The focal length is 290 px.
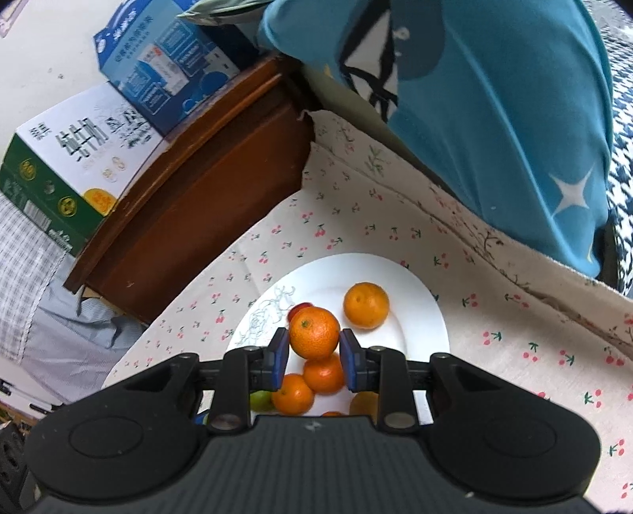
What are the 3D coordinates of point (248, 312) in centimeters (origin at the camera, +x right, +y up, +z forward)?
(-6.4, -4.7, 28.9)

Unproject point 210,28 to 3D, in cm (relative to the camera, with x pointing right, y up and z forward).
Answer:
(-17.2, 40.1, 35.5)

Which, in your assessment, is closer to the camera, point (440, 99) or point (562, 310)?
point (440, 99)

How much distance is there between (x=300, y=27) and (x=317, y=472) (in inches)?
9.61

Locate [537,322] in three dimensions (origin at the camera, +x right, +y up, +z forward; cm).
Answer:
(13.8, -3.5, 13.9)

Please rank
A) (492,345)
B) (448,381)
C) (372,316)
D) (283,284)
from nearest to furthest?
1. (448,381)
2. (492,345)
3. (372,316)
4. (283,284)

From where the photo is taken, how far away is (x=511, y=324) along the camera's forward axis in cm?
15.5

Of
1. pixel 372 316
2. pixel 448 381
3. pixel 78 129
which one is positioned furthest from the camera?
pixel 78 129

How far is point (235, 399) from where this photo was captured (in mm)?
66

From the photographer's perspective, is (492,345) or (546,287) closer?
(546,287)

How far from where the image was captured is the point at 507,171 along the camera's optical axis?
0.295ft

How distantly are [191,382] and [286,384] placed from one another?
0.13 meters

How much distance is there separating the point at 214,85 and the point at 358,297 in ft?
1.51

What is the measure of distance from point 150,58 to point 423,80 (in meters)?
0.53

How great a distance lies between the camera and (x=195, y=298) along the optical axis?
38.1 centimetres

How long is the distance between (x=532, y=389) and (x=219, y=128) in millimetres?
372

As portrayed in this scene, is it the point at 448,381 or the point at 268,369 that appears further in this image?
the point at 268,369

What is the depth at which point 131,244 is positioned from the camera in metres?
0.37

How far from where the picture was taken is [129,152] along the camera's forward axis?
417 millimetres

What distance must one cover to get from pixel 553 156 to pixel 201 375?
0.470ft

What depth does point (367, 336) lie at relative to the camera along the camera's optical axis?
214mm

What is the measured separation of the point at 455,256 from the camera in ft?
0.65

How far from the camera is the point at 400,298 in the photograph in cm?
20.8
